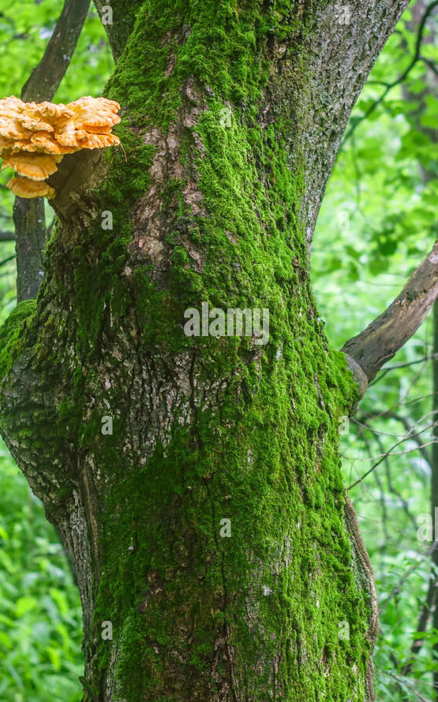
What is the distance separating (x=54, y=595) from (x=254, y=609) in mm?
4570

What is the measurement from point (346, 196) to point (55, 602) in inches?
235

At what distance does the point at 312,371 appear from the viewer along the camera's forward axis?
193cm

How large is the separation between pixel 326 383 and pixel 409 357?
7.63 metres

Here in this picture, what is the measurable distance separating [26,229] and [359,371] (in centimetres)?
144

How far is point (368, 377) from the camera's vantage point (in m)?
2.36

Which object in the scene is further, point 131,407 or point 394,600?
point 394,600

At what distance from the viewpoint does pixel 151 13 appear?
6.67 feet

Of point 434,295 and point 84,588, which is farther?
point 434,295

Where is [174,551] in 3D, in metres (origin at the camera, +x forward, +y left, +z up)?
(1.67, 0.09, -0.42)

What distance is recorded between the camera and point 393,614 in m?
3.44

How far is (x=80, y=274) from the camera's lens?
1.83m

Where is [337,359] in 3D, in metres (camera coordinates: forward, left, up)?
(2.16, -0.32, -0.02)

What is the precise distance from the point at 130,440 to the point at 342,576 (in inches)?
23.9

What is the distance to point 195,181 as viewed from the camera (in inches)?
70.0

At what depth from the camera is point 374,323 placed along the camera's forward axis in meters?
2.48

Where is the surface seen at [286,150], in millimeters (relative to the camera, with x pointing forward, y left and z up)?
(2014, -171, 511)

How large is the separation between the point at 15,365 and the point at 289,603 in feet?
3.01

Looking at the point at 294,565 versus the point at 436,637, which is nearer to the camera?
the point at 294,565

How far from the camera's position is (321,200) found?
224cm

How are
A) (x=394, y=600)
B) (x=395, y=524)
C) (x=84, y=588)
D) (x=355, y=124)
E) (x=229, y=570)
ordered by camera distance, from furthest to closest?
(x=395, y=524)
(x=355, y=124)
(x=394, y=600)
(x=84, y=588)
(x=229, y=570)

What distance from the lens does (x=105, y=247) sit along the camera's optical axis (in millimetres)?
1789

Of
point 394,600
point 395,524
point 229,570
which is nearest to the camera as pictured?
point 229,570
